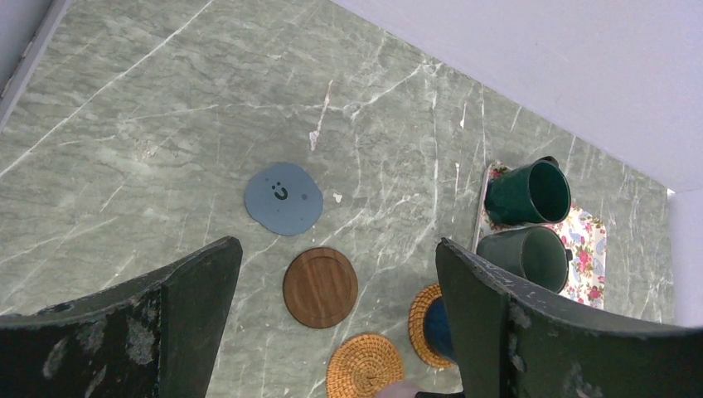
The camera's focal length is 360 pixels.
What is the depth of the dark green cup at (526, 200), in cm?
49.0
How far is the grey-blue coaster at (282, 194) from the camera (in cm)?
40.7
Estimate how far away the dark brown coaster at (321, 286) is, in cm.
40.6
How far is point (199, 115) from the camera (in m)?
0.389
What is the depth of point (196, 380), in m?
0.109
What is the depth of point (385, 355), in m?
0.426
